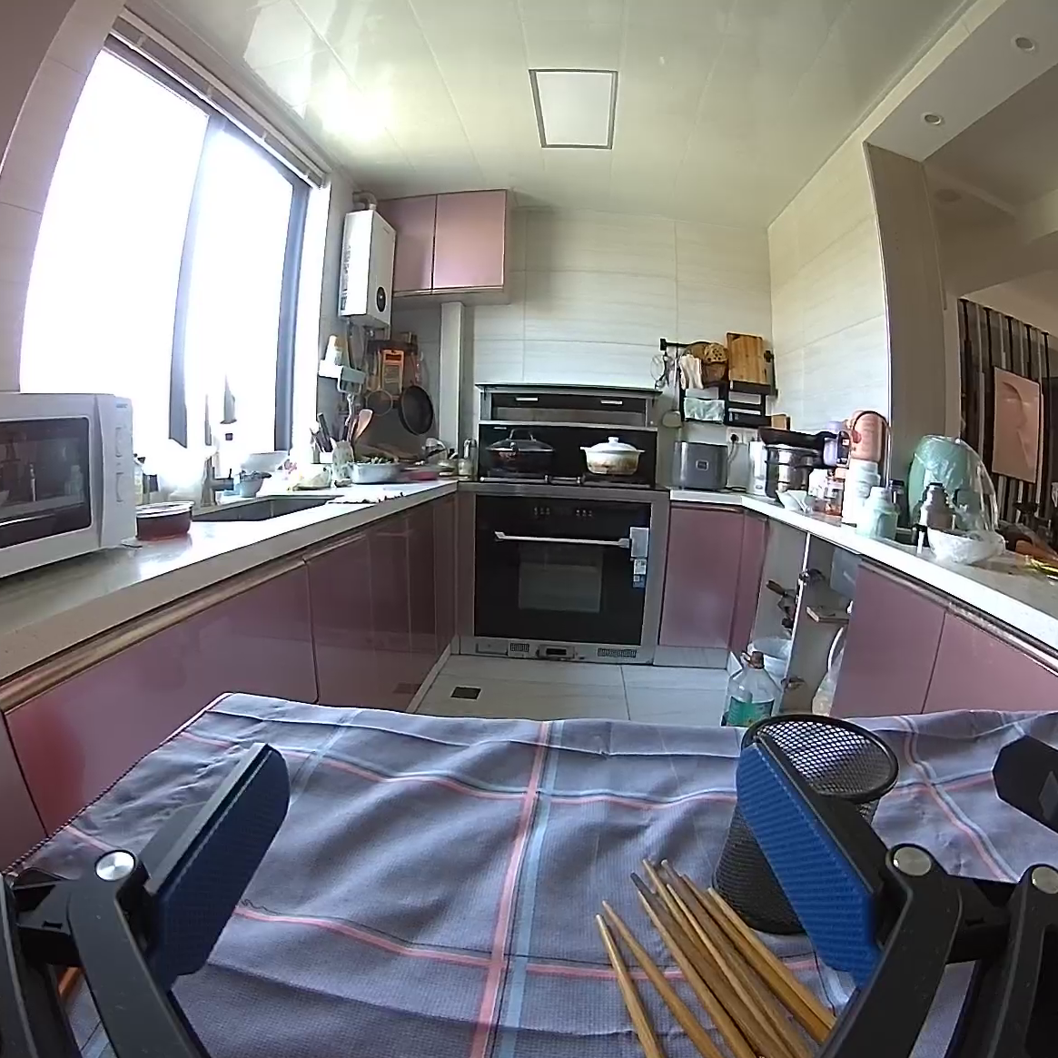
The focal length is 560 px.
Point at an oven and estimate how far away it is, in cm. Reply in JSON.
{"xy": [565, 571], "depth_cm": 238.7}
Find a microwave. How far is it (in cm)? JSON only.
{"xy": [45, 460], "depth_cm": 56.2}
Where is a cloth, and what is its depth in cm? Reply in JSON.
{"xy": [404, 998], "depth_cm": 19.1}
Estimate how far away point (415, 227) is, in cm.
234.2
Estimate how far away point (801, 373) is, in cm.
218.0
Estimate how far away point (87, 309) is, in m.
0.967
